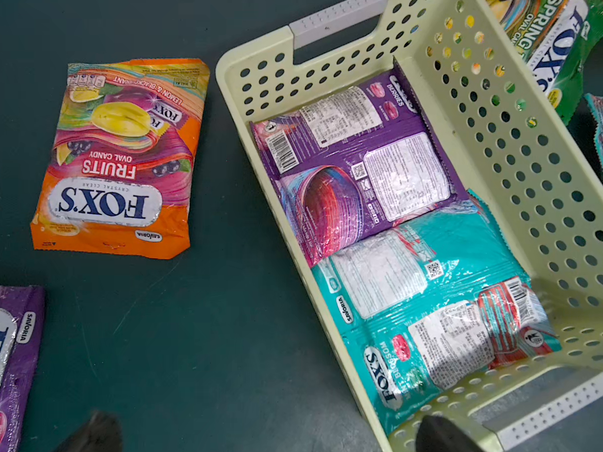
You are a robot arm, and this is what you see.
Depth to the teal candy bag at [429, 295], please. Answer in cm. About 26.1 centimeters.
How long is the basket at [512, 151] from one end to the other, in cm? That's around 29.5 centimeters.
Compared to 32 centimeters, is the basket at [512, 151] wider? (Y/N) N
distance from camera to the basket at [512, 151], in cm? Roughly 27.2 centimeters from the viewpoint.
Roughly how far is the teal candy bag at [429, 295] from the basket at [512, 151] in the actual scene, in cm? Around 13.0 centimeters.
